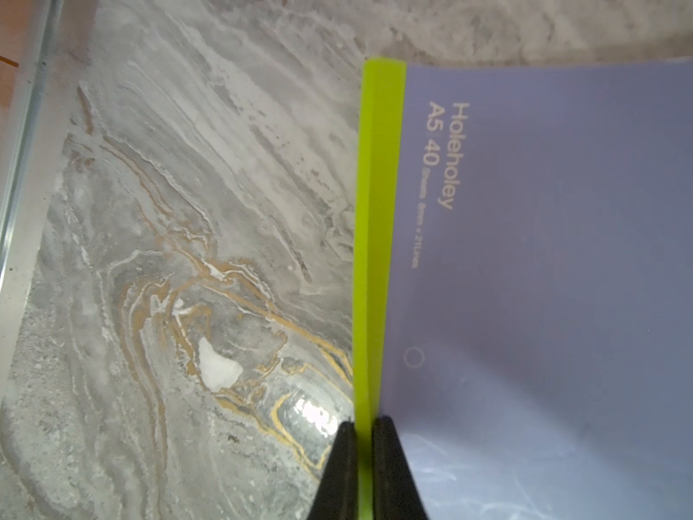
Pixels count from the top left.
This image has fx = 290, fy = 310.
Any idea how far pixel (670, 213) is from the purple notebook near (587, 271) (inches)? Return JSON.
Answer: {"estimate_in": 1.0}
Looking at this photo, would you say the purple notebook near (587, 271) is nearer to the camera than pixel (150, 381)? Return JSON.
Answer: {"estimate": true}
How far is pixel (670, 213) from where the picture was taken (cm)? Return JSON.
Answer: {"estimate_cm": 7.5}
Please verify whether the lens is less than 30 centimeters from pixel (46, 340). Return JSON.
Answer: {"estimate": true}
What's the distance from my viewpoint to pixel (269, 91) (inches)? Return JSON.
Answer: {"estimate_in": 4.0}
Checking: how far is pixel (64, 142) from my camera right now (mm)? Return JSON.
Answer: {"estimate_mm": 126}
